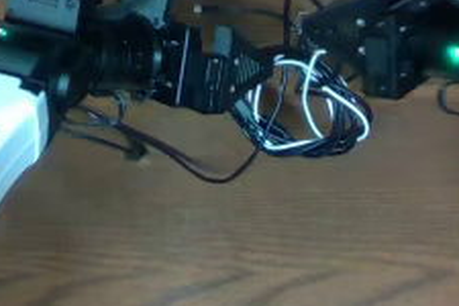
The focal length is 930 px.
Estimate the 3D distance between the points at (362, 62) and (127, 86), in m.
0.174
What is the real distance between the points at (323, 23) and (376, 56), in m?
0.058
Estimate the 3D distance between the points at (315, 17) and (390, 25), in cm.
10.0
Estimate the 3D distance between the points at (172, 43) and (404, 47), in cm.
17.1
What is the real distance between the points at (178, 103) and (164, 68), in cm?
3.1
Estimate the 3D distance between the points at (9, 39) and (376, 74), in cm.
24.9
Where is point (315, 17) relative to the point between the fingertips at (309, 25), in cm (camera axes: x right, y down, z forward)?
0.3, -0.4, -1.2
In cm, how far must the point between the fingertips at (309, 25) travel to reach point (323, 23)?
1.8
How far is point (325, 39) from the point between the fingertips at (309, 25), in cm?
2.1
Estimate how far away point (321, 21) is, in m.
0.705
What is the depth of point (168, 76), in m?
0.701
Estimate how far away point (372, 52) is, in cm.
66.8
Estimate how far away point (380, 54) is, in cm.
66.2
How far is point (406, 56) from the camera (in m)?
0.639
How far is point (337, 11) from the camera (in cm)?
68.8
